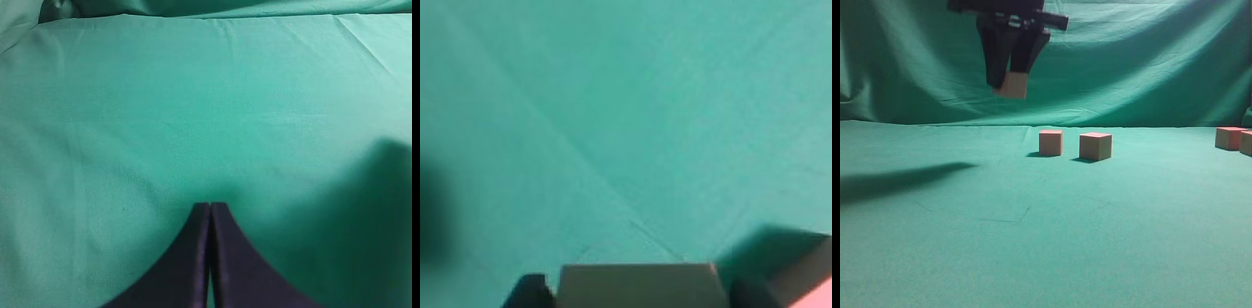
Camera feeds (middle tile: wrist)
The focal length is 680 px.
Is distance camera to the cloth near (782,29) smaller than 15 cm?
no
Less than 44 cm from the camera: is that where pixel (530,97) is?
yes
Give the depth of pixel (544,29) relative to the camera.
That's 21.5 cm.
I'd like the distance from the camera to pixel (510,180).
That's 21.8 cm.
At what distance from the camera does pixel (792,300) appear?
The camera is 19.2 cm from pixel (792,300).
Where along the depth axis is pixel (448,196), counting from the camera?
About 21.8 cm from the camera.
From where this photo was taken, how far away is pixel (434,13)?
Roughly 21.6 cm from the viewpoint.
